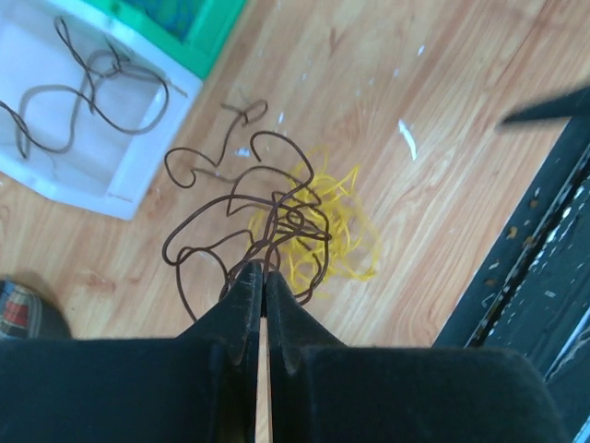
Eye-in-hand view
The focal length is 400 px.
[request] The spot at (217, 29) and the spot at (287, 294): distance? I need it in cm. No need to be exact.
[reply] 24 cm.
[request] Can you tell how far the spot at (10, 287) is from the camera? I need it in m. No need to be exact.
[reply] 0.31 m.
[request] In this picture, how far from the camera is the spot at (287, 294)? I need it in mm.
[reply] 112 mm.
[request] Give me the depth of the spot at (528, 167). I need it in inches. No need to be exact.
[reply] 14 in.
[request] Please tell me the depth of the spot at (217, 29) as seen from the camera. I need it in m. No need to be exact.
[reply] 0.28 m.
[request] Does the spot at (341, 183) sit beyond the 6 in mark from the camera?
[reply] Yep.
